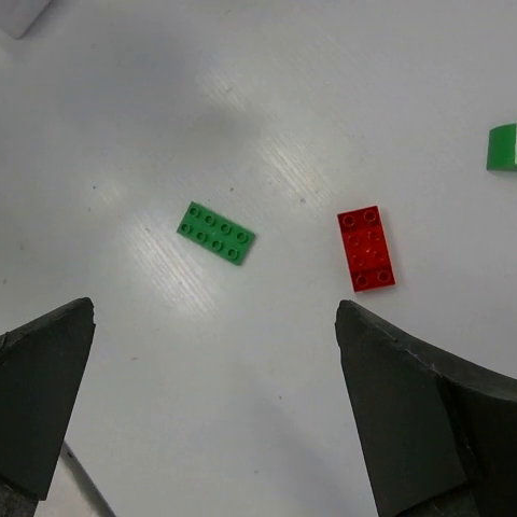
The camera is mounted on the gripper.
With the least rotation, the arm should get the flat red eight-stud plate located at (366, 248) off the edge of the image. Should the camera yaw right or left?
Left
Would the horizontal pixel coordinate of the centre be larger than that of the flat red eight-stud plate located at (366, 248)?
No
